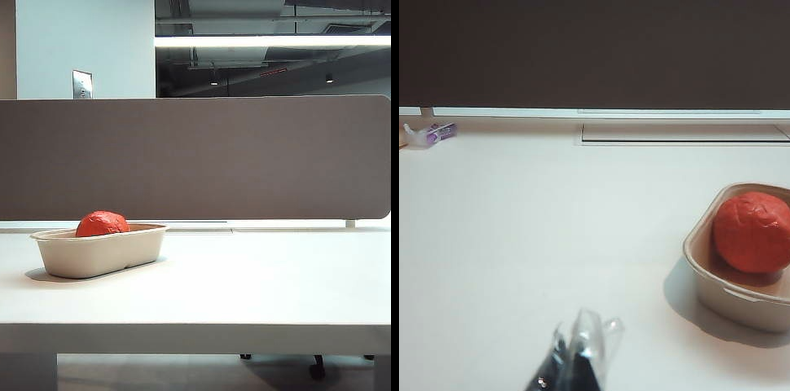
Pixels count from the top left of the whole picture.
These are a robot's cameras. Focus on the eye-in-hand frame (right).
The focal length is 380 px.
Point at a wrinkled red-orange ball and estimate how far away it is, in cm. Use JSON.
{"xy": [755, 232], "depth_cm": 32.4}
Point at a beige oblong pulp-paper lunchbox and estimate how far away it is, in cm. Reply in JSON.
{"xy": [766, 303], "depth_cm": 26.8}
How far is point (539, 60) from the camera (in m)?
0.73
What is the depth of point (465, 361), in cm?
27.7
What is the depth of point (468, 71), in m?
0.74
